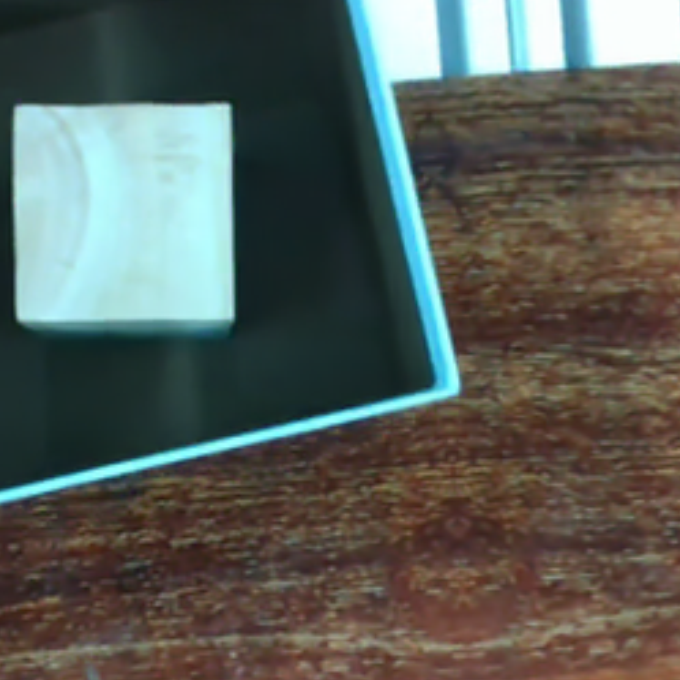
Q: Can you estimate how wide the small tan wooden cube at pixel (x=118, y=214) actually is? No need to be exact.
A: 6 centimetres
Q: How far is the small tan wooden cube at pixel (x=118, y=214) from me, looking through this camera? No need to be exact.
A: 34 centimetres
